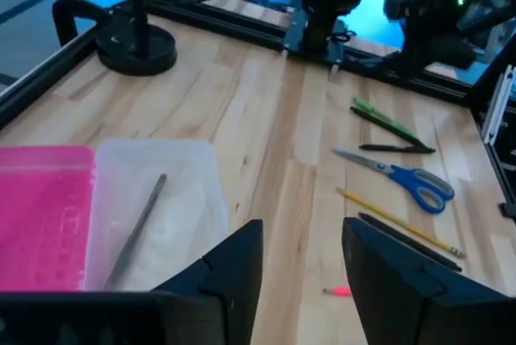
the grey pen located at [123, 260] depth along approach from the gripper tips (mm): 172
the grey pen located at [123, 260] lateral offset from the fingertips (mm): 165 left
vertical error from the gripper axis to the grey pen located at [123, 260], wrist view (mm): 129 down
